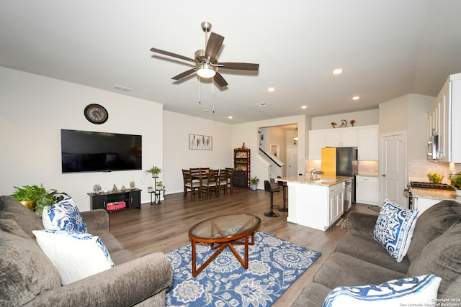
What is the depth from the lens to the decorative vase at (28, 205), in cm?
242.0
